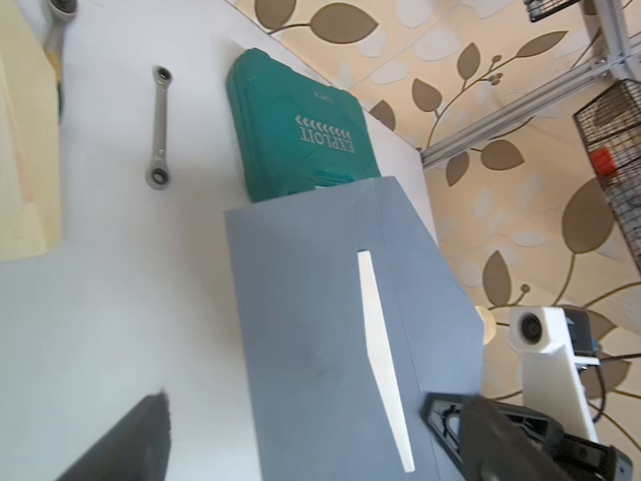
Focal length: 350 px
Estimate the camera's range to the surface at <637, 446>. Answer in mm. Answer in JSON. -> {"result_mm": 560}
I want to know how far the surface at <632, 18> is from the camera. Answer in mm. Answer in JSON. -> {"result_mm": 603}
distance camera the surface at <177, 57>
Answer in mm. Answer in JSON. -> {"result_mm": 398}
